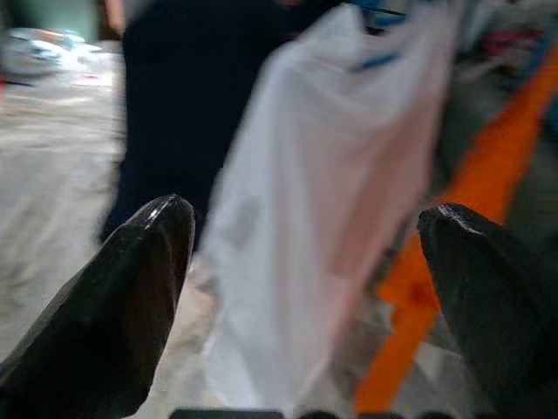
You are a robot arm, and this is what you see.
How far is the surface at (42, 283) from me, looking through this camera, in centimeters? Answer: Depth: 90.3 centimeters.
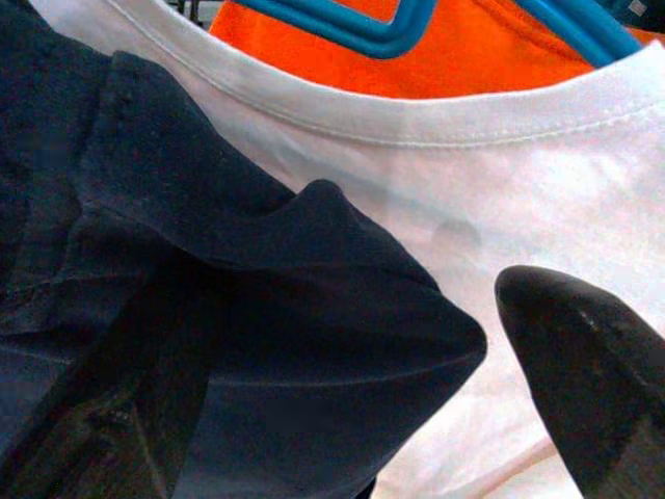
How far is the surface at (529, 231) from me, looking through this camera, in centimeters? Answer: Depth: 12.4 centimeters.
